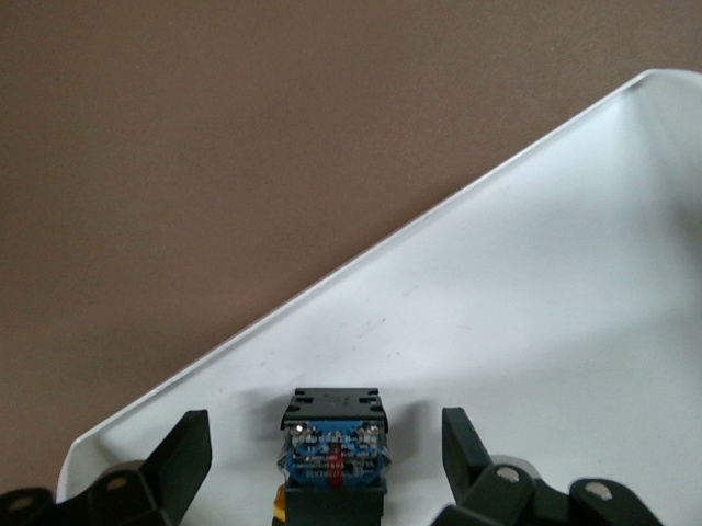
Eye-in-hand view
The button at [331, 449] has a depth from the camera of 143 millimetres.
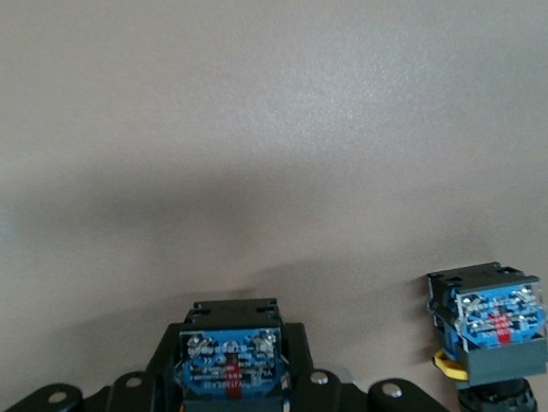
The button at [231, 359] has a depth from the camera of 138 millimetres.
